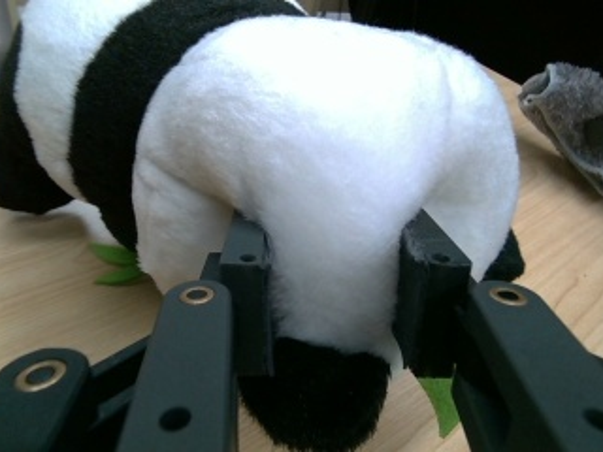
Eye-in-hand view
[INFO] point (434,121) distance from lens: 93 millimeters
[INFO] closer to viewer point (577,193) vs point (571,324): point (571,324)
[INFO] closer one (point (308,428), point (8,19)): point (308,428)
[INFO] lens-to-point (298,145) distance: 82 millimeters
[INFO] point (472,296) distance to camera: 72 millimeters
